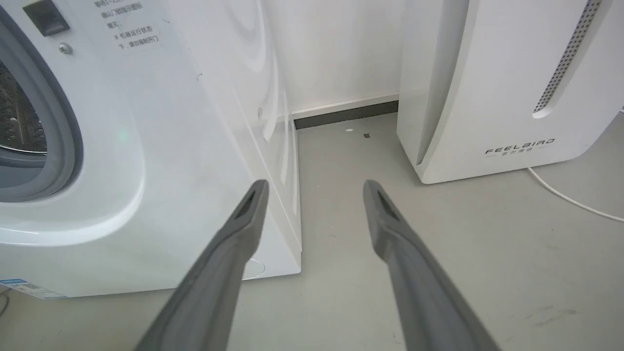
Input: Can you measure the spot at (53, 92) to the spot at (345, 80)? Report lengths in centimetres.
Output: 66.6cm
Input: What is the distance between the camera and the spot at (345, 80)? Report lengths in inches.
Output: 29.1in
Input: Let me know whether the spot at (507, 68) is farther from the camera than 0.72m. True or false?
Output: false
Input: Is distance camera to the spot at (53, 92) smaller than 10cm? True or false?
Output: false
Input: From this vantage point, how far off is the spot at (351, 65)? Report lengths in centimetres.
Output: 70.3cm
